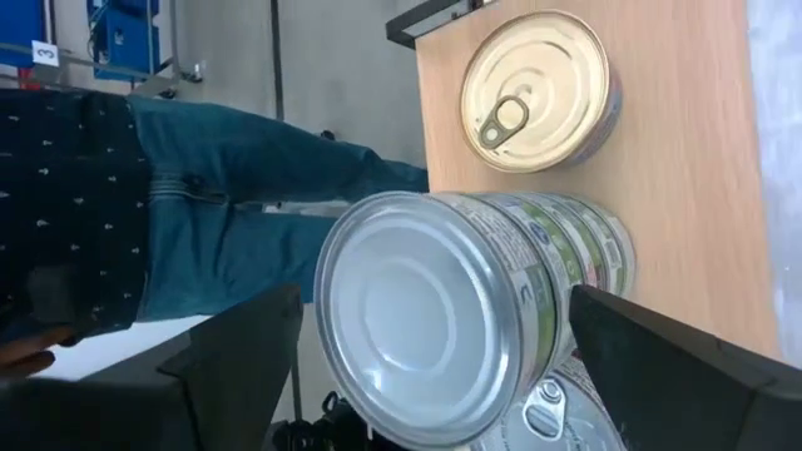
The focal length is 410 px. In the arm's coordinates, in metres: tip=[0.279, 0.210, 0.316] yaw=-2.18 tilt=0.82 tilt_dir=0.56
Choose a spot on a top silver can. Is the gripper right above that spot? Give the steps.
Top silver can: pixel (420, 338)
Going straight down, the gripper lands at: (458, 292)
Gap right in the image ≈ -0.013 m
Gap up in the image ≈ -0.016 m
Image right, in the arm's axes = (cos(yaw), sin(yaw)) = (cos(-2.18), sin(-2.18)) = (-0.572, -0.820)
Image up, in the arm's axes = (-sin(yaw), cos(yaw)) = (0.820, -0.572)
Move = gap right · image right + gap up · image up = -0.013 · (-0.572, -0.820) + (-0.016) · (0.820, -0.572) = (-0.006, 0.020) m
Target = tip + move = (0.279, 0.210) + (-0.006, 0.020) = (0.273, 0.230) m
Distance to move = √((-0.006)² + 0.020²) = 0.021 m
Lined up (within 0.02 m)? 0.021 ≥ 0.02, so no
